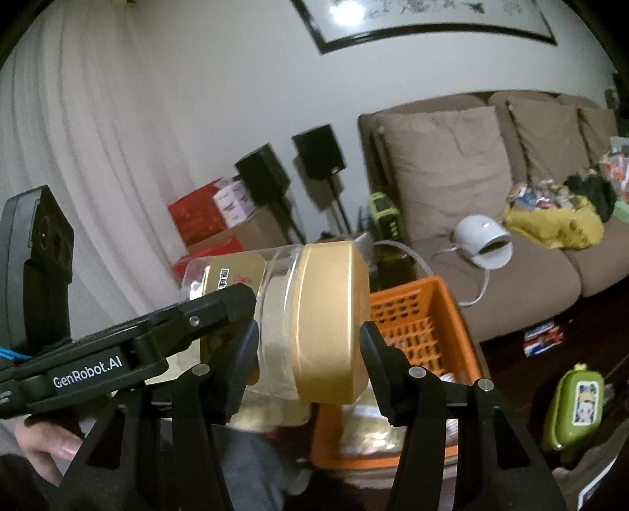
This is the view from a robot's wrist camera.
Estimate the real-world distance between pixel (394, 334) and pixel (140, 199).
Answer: 101.0 centimeters
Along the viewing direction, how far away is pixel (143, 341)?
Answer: 6.1 centimeters
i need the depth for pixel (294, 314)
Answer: 11.5 centimeters
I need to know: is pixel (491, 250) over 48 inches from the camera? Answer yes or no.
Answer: No
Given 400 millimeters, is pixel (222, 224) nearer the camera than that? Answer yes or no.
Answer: No
